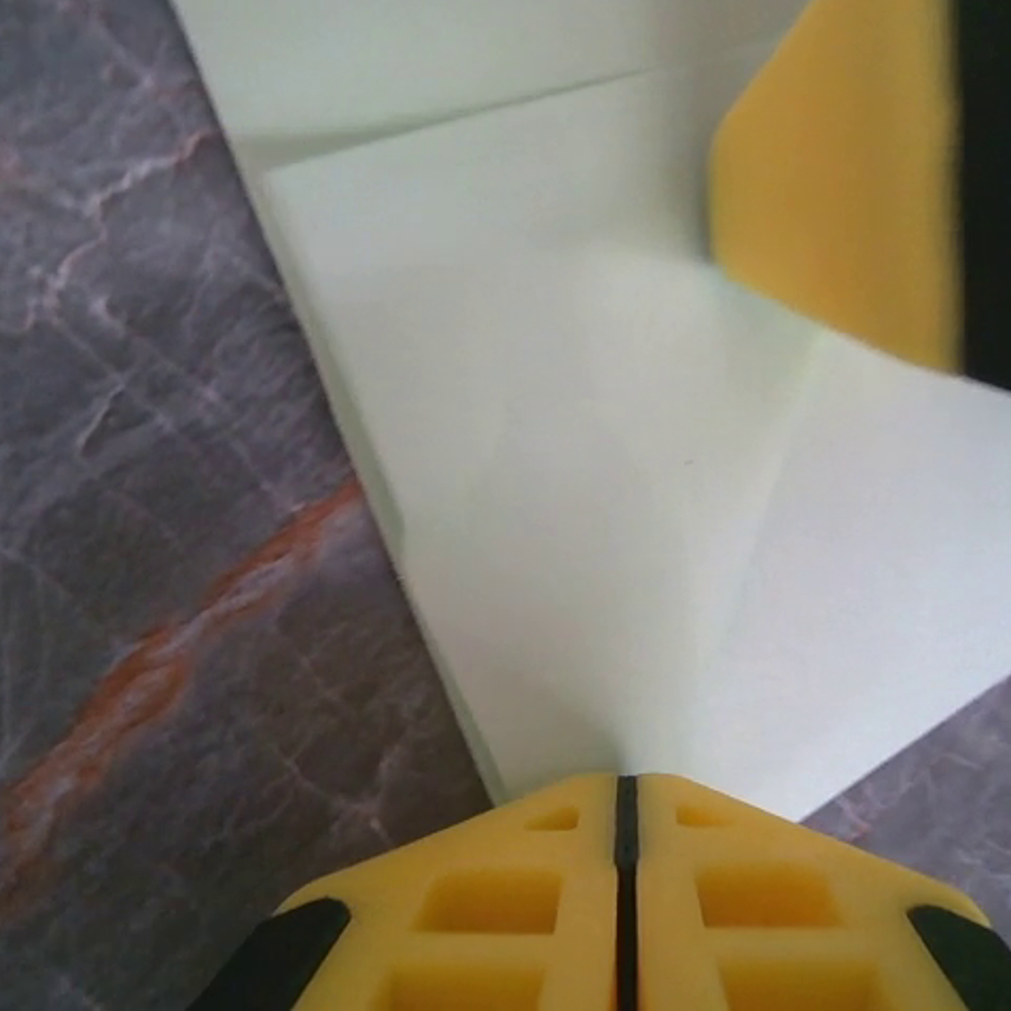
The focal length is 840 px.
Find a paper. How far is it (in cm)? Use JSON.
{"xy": [622, 454], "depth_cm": 9.4}
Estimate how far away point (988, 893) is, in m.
0.133
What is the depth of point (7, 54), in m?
0.065
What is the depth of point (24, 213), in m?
0.067
